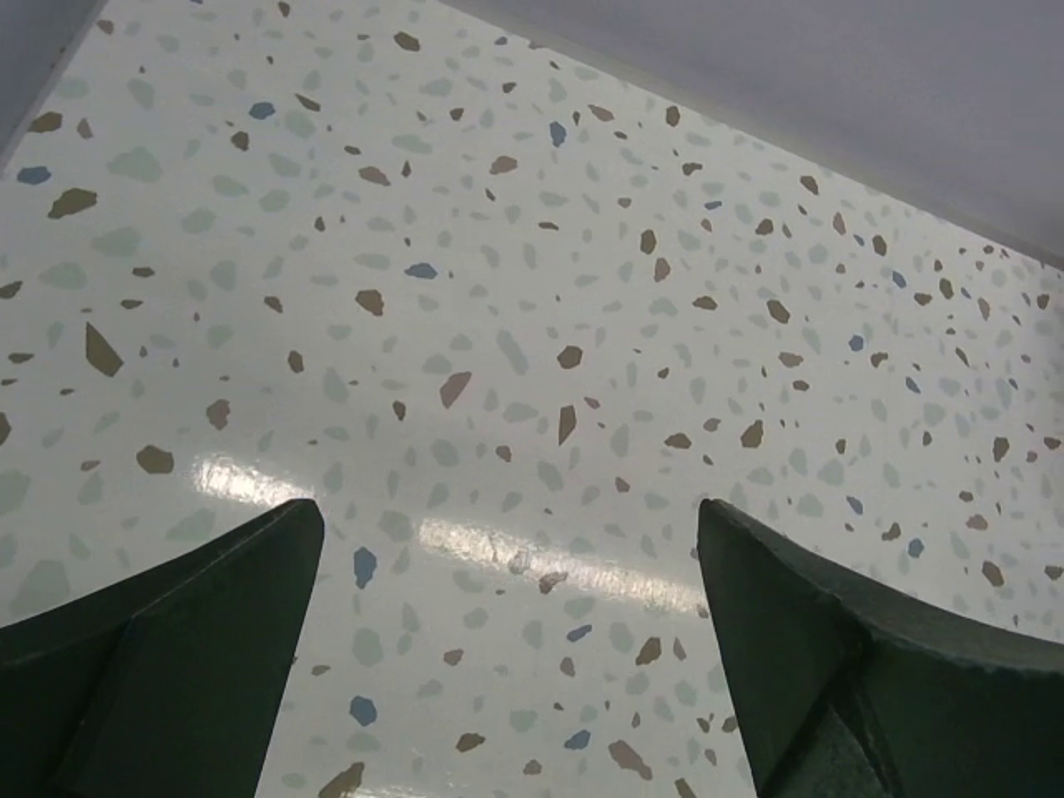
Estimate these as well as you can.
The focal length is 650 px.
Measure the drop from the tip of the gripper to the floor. 9.2 inches
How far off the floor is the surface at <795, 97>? 0.8 inches
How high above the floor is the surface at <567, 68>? 0.0 inches
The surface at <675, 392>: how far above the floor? 0.0 inches
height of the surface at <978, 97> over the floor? 3.3 inches
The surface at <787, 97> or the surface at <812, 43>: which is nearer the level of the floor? the surface at <787, 97>
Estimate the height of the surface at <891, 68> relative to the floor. 3.0 inches
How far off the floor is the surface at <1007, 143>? 2.4 inches
